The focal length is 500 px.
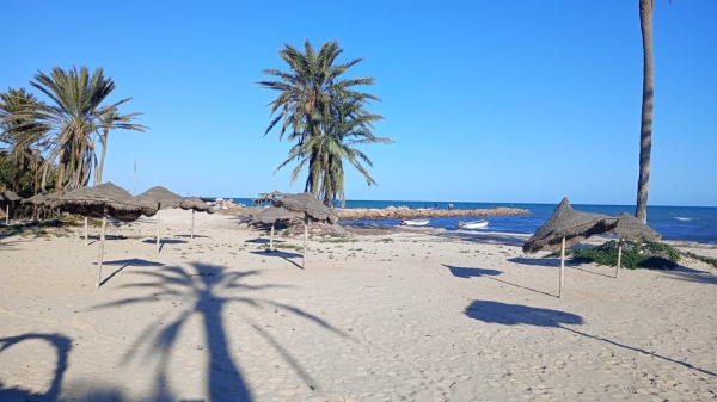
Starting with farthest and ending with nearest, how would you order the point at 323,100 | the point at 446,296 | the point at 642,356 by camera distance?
1. the point at 323,100
2. the point at 446,296
3. the point at 642,356

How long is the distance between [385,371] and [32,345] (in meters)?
4.66

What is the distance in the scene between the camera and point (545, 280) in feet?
47.9

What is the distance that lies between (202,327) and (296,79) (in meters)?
22.9

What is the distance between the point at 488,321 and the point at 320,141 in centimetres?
2077

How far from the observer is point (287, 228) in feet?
97.5

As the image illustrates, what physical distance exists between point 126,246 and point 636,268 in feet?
63.0

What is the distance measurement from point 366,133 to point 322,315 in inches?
845

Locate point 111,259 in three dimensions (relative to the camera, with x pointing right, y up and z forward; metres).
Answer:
(-7.77, -1.84, 15.60)

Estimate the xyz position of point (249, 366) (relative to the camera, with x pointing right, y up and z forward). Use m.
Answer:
(-1.46, -2.22, 6.62)

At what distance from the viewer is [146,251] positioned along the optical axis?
61.0 feet

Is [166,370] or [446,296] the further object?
[446,296]

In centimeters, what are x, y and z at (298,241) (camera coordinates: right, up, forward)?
(-310, -209, 2545)

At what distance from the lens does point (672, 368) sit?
22.0 ft

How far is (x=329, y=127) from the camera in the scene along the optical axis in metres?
29.4

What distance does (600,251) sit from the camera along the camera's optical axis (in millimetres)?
19156

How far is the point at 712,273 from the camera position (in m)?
16.6

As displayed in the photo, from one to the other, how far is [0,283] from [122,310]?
4056 mm

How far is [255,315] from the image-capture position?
930 centimetres

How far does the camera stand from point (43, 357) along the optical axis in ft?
20.1

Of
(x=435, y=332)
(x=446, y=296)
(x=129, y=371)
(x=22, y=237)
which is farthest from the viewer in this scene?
(x=22, y=237)

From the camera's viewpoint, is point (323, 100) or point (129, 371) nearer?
point (129, 371)

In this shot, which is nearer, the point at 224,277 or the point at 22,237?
the point at 224,277
